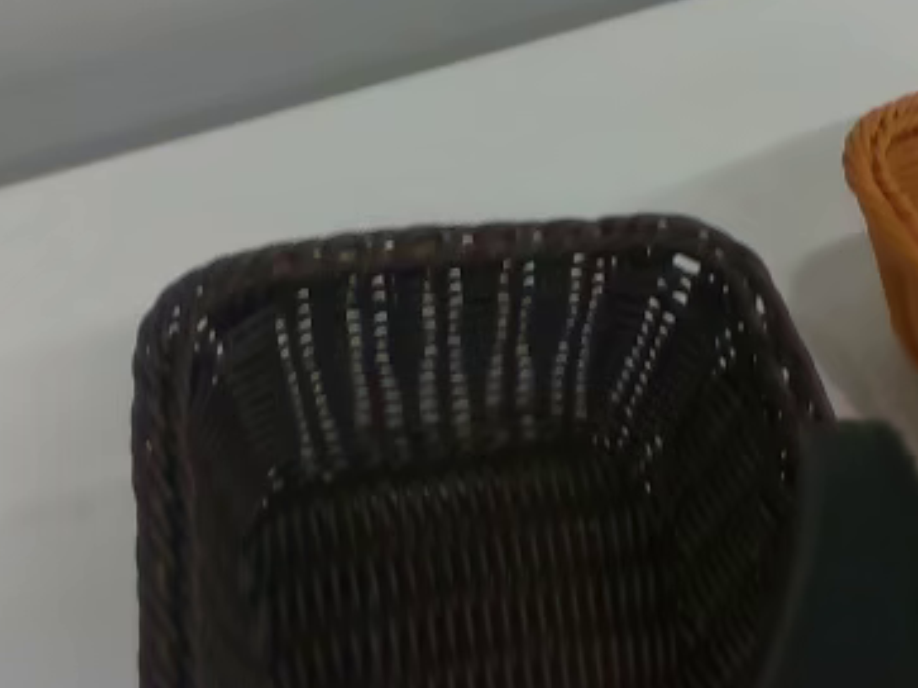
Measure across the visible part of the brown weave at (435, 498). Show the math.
True span ≈ 19.2 cm
Endpoints: (137, 498), (792, 498)
Span in pixels = 792 - 137 = 655 px
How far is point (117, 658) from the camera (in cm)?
51.1
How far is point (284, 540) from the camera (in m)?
0.53
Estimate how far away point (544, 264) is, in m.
0.51
